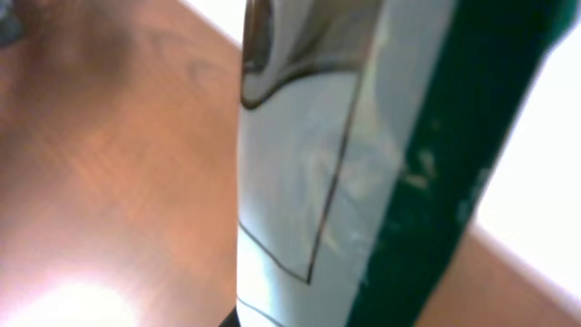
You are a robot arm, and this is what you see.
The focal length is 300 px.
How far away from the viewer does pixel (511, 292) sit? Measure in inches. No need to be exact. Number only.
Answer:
20
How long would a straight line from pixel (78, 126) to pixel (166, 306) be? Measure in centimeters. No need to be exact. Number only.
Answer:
29
